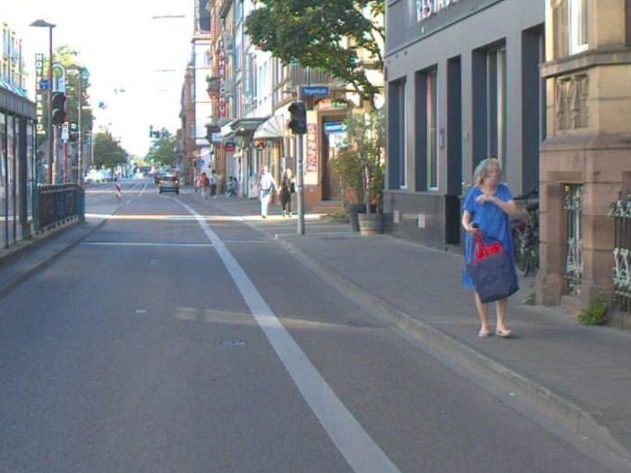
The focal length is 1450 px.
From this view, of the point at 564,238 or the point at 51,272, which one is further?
the point at 51,272

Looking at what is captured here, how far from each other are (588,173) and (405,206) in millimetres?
18879

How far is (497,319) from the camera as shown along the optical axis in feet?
45.5

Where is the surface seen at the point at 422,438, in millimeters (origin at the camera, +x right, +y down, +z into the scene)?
(646, 1181, 9049)

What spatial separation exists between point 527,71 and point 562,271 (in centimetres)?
566

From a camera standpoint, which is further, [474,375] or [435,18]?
[435,18]

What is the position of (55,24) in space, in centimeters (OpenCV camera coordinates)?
(-595, -464, 3262)

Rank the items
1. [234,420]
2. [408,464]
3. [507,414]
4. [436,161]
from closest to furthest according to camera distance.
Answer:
[408,464] < [234,420] < [507,414] < [436,161]

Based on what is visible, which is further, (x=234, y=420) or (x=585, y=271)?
(x=585, y=271)

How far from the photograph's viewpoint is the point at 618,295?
14.7 meters

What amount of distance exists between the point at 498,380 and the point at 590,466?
342 cm

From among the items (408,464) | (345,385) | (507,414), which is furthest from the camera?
(345,385)

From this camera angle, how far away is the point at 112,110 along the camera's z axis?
72713 millimetres

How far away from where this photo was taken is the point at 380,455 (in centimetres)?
834

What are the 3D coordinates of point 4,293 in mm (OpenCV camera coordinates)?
(-3744, 658, 17174)

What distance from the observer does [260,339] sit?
13.9 meters

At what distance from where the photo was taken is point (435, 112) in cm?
2990

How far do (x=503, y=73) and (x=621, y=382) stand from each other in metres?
13.7

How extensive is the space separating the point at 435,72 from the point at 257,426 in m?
21.2

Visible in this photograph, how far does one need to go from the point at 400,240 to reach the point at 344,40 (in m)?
19.7

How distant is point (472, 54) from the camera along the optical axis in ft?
81.5

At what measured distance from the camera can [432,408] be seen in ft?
33.0

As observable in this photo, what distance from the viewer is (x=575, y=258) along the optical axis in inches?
640
